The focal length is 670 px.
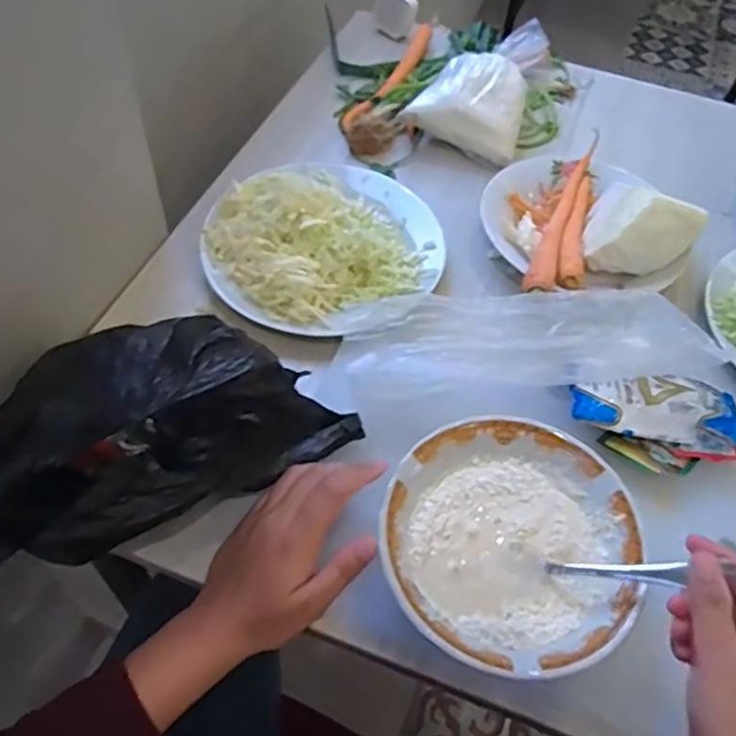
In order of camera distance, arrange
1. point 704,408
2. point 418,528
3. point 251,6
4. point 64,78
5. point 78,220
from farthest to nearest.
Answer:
point 251,6 → point 78,220 → point 64,78 → point 704,408 → point 418,528

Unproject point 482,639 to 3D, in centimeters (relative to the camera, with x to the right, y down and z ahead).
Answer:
(6.9, 16.3, 40.8)

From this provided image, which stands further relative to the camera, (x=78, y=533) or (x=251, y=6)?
(x=251, y=6)

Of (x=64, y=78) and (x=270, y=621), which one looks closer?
(x=270, y=621)

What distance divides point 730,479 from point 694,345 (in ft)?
0.349

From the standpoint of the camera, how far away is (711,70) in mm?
2325

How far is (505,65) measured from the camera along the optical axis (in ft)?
2.400

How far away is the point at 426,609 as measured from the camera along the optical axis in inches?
16.08

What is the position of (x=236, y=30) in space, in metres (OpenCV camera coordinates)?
(-0.172, -0.443, 0.870)

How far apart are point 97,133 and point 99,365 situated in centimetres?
33.7

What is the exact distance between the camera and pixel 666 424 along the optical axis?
511 mm

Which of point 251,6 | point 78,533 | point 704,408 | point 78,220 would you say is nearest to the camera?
point 78,533

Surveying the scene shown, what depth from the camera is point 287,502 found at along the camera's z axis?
0.439 m

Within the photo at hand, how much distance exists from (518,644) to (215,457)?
0.229 meters

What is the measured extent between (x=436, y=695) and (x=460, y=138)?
0.854 meters

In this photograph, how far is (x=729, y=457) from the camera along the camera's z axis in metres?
0.525

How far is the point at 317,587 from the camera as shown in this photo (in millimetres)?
416

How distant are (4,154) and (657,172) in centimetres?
68.8

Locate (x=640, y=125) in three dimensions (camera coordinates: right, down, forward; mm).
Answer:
(341, -303, 828)

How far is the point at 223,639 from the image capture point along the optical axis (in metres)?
0.413

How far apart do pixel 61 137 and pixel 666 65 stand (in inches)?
89.97

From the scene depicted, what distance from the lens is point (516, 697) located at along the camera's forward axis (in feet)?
1.483

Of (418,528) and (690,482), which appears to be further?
(690,482)
